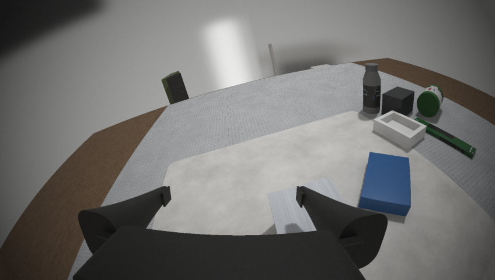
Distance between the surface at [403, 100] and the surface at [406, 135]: 4 in
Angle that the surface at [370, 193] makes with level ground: 0 deg
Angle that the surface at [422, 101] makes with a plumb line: 0 deg
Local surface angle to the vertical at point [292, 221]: 90 deg
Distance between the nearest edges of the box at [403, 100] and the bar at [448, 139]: 1 in
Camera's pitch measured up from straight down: 61 deg
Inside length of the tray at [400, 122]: 3 in
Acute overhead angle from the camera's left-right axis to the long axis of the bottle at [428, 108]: 30 deg
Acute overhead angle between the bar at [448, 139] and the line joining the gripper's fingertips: 73 deg
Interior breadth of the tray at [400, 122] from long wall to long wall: 2 in
